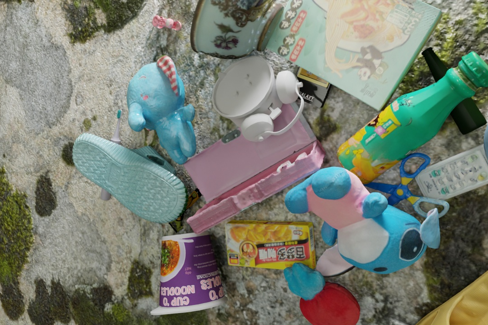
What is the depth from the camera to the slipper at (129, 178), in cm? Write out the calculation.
Edge pixels: (79, 135), (182, 212)
True span across the view ≈ 24.2 cm
Apparent span = √((182 - 79)² + (212 - 135)²) = 129 px
Focal length ≈ 420 px
Distance from the camera = focal length × true span / apparent span = 420 × 24.2 / 129 = 78.8 cm
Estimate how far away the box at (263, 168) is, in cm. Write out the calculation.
Edge pixels: (186, 220), (322, 147)
True span across the view ≈ 24.1 cm
Apparent span = √((322 - 186)² + (220 - 147)²) = 154 px
Distance from the camera = focal length × true span / apparent span = 420 × 24.1 / 154 = 65.7 cm
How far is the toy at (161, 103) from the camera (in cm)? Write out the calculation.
Edge pixels: (140, 68), (184, 163)
True span across the view ≈ 17.9 cm
Apparent span = √((184 - 140)² + (163 - 68)²) = 105 px
Distance from the camera = focal length × true span / apparent span = 420 × 17.9 / 105 = 71.6 cm
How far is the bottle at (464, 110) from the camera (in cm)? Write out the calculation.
Edge pixels: (424, 50), (475, 129)
True span across the view ≈ 12.5 cm
Apparent span = √((475 - 424)² + (129 - 50)²) = 94 px
Distance from the camera = focal length × true span / apparent span = 420 × 12.5 / 94 = 55.9 cm
